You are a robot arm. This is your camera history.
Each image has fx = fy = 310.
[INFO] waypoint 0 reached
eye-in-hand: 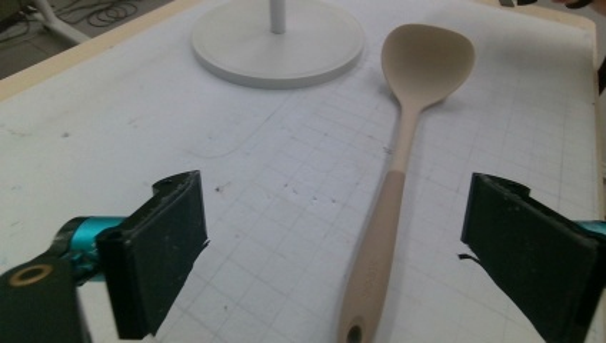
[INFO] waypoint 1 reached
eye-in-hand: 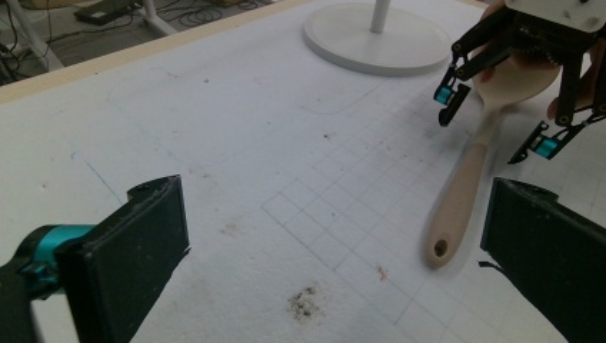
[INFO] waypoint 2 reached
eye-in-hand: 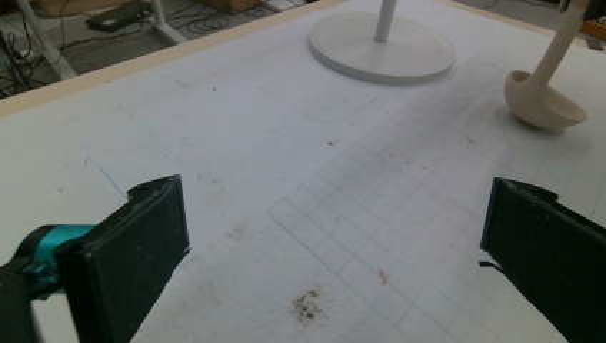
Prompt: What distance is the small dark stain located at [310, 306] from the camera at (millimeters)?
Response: Approximately 194 mm.

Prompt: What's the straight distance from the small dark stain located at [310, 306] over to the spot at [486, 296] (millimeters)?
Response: 118 mm

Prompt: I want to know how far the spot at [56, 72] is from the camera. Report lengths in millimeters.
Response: Roughly 1404 mm from the viewpoint.

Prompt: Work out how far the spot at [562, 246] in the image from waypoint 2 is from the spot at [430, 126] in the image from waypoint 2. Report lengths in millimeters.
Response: That's roughly 287 mm.

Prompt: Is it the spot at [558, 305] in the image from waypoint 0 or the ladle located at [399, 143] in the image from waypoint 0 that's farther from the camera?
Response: The farther one is the ladle located at [399, 143] in the image from waypoint 0.

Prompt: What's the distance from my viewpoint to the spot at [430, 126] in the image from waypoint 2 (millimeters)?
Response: It's 333 mm away.

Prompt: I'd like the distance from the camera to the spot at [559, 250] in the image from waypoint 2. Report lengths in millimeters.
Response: I'd say 66 mm.

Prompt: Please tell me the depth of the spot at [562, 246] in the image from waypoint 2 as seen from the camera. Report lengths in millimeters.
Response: About 65 mm from the camera.

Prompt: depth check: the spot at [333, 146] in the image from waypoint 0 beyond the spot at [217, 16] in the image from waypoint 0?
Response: No

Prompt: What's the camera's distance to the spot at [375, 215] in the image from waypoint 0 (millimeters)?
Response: Roughly 217 mm.

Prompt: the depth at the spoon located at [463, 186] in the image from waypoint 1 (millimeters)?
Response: 244 mm.

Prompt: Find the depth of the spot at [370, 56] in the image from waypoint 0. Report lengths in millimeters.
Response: Looks like 372 mm.

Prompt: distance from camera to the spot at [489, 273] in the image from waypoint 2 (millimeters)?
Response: Depth: 217 mm.

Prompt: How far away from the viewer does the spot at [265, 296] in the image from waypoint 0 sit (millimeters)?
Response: Its depth is about 191 mm.

